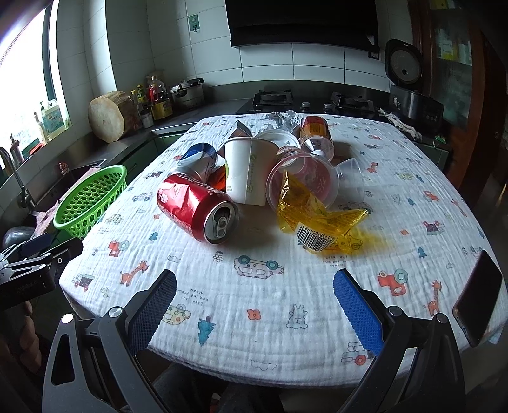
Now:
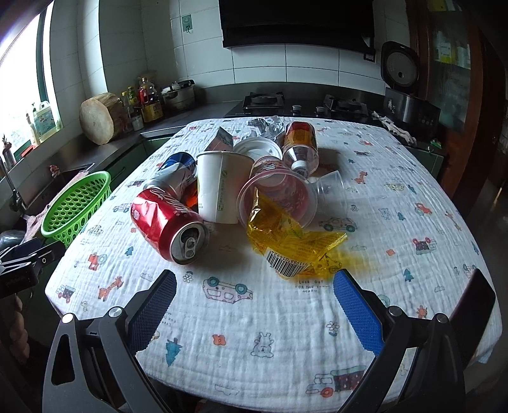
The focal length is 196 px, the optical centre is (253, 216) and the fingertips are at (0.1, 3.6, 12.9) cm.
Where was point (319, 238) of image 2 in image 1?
[344, 214]
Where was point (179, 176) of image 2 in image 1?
[203, 163]
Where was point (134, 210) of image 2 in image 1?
[162, 194]
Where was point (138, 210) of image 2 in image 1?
[166, 193]
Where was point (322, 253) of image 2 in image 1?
[345, 230]
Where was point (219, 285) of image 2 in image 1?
[251, 263]
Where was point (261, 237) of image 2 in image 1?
[292, 213]
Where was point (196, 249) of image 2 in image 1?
[227, 228]
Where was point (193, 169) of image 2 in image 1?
[215, 158]
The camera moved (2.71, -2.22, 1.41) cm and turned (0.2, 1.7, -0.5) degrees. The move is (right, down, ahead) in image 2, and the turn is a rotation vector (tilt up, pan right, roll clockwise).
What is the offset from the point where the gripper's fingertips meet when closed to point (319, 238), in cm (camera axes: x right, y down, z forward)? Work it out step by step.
Same point in image 1: (344, 214)
Lens distortion: small
Without the rotation = (344, 214) rotated by (-0.2, -1.7, 0.5) degrees = (337, 215)
Disparity in y = 215 - 238 = -23 px
Pixels from centre = 215 - 216 = -1 px
Depth = (focal length × move down - pixels from centre × move ahead) / disparity = (196 × (-2.22) - (-1) × 1.41) / (-23) = (-435.12 - (-1.41)) / (-23) = -433.71 / (-23) = 18.9 cm
Right of the camera ≈ 6.7 cm
Down from the camera ≈ 2.2 cm
Offset = (right, down, depth) - fingertips = (6.7, 2.2, 18.9) - (0.1, 3.6, 12.9) = (6.6, -1.4, 6.0) cm
Would closing now pinch that exact spot? no
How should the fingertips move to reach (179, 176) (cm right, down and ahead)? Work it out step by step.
Same point in image 1: (203, 163)
Lens distortion: too large to triangulate
Depth by eye ≈ 28.5 cm
Right of the camera ≈ -11.5 cm
Down from the camera ≈ -6.3 cm
Offset = (right, down, depth) - fingertips = (-11.5, -6.3, 28.5) - (0.1, 3.6, 12.9) = (-11.6, -9.9, 15.6) cm
Would closing now pinch that exact spot? no
